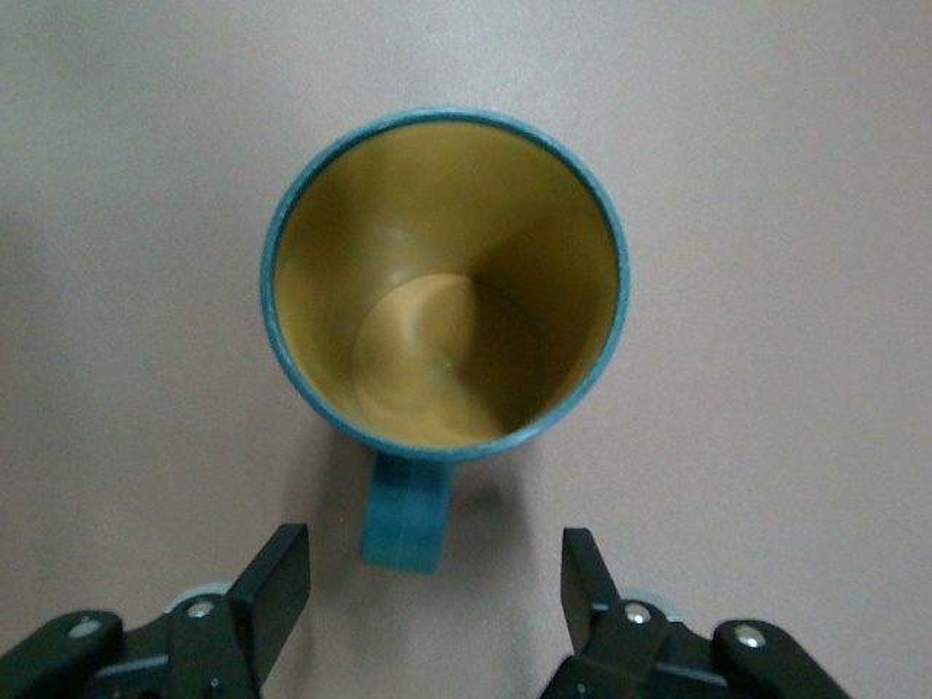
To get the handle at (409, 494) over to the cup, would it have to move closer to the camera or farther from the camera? farther
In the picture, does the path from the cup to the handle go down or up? down
